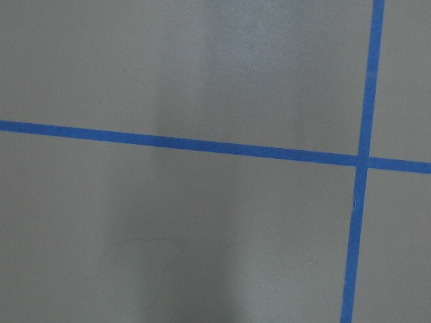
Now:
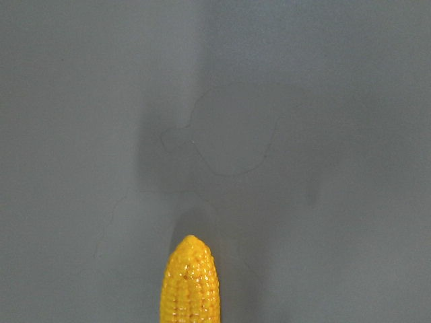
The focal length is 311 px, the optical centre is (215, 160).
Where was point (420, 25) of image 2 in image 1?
[261, 188]
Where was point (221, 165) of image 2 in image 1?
[129, 302]
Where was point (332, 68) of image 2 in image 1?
[202, 223]
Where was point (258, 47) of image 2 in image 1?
[148, 211]
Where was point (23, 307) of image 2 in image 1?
out of view
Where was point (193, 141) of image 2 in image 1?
[106, 285]
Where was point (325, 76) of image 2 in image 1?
[198, 229]
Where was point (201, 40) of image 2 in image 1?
[106, 210]
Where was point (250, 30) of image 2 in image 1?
[140, 200]
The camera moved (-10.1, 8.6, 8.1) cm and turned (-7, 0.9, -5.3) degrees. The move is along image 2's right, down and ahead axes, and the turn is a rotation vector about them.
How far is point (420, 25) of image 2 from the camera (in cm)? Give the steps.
Match in image 1: (261, 188)
Lens distortion: small
With the camera's turn undone = (261, 188) rotated by (7, -0.9, 5.3) degrees = (255, 154)
Parallax in x = 255 - 420 = -165 px
Pixels from centre = 255 - 215 = 40 px
Depth = (focal length × move right - pixels from centre × move ahead) / parallax = (311 × (-10.1) - 40 × 8.1) / (-165) = (-3141.1 - 324) / (-165) = -3465.1 / (-165) = 21.0 cm
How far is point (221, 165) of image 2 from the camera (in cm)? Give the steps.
Match in image 1: (129, 302)
Lens distortion: small
With the camera's turn undone = (129, 302) rotated by (7, -0.9, 5.3) degrees = (117, 251)
Parallax in x = 117 - 221 = -104 px
Pixels from centre = 117 - 215 = -98 px
Depth = (focal length × move right - pixels from centre × move ahead) / parallax = (311 × (-10.1) - (-98) × 8.1) / (-104) = (-3141.1 - (-793.8)) / (-104) = -2347.3 / (-104) = 22.6 cm
